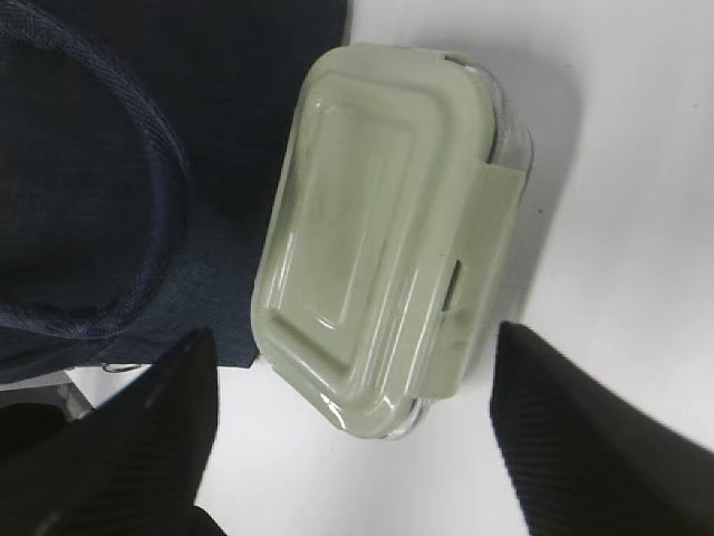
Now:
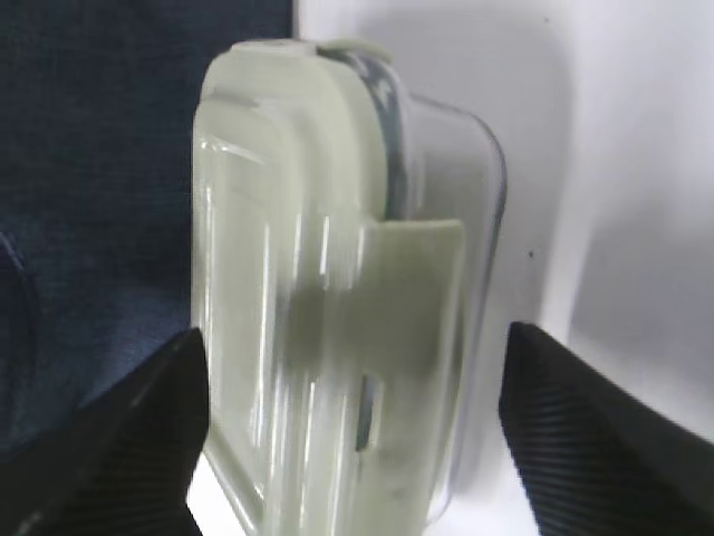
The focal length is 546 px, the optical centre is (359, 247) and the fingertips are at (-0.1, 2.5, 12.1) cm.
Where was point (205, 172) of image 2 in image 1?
[316, 127]
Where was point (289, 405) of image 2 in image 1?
[394, 284]
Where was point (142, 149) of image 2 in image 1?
[230, 104]
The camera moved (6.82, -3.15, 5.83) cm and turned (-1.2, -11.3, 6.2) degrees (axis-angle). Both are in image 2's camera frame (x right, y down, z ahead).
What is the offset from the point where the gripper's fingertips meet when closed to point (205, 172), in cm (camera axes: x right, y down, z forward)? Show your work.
Match in image 1: (316, 127)
Lens distortion: small
Corrected for the turn = (316, 127) rotated by (1.2, 11.3, -6.2) degrees = (410, 114)
Shift in x = 410 - 205 = 205 px
Pixels from centre = 410 - 359 = 51 px
Depth = (focal length * move right - pixels from centre * move ahead) / shift = (546 * 6.82 - 51 * 5.83) / 205 = (3723.72 - 297.33) / 205 = 3426.39 / 205 = 16.7 cm
Right of the camera = (x - centre x) * depth / focal length = (205 - 359) * 16.7 / 546 = -4.7 cm
Down from the camera = (y - centre y) * depth / focal length = (172 - 247) * 16.7 / 546 = -2.3 cm
Offset = (right, down, depth) - fingertips = (-4.7, -2.3, 16.7) - (-0.1, 2.5, 12.1) = (-4.6, -4.8, 4.6) cm
Between the fingers? no
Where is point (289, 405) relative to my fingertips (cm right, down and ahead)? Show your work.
Match in image 1: (394, 284)
Lens distortion: small
Corrected for the turn = (394, 284) rotated by (1.2, 11.3, -6.2) degrees = (508, 263)
Shift in x = 508 - 289 = 219 px
Pixels from centre = 508 - 359 = 149 px
Depth = (focal length * move right - pixels from centre * move ahead) / shift = (546 * 6.82 - 149 * 5.83) / 219 = (3723.72 - 868.67) / 219 = 2855.05 / 219 = 13.0 cm
Right of the camera = (x - centre x) * depth / focal length = (289 - 359) * 13.0 / 546 = -1.7 cm
Down from the camera = (y - centre y) * depth / focal length = (405 - 247) * 13.0 / 546 = 3.8 cm
Offset = (right, down, depth) - fingertips = (-1.7, 3.8, 13.0) - (-0.1, 2.5, 12.1) = (-1.6, 1.3, 0.9) cm
Between the fingers? maybe
